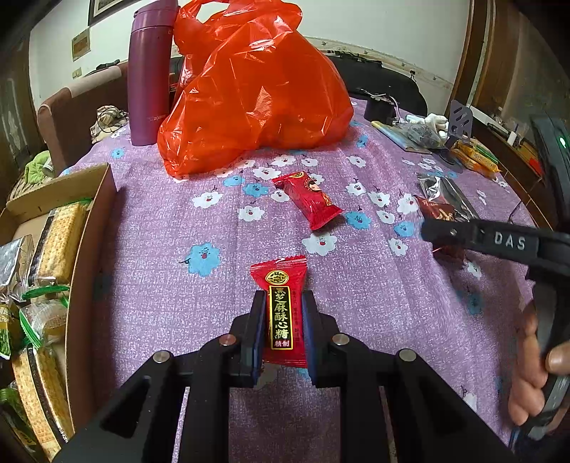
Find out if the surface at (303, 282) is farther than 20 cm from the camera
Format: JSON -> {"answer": false}
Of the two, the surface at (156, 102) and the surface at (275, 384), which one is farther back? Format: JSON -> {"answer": "surface at (156, 102)"}
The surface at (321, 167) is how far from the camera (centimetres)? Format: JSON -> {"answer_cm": 22.7}
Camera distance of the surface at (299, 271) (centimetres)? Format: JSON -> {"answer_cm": 13.3}
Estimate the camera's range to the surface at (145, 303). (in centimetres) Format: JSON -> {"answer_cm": 11.9}
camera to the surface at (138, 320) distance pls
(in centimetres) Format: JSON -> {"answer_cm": 11.0}
